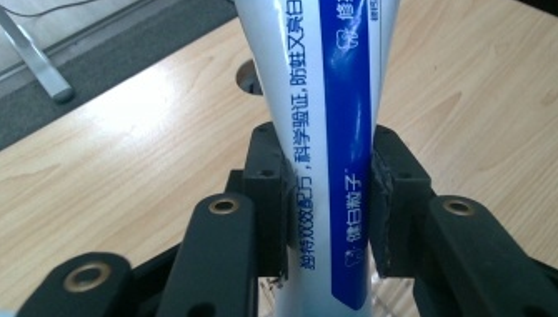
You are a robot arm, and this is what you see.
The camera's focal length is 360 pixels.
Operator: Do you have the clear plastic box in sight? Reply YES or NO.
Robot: NO
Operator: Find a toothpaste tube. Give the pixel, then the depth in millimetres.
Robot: (328, 124), 87 mm
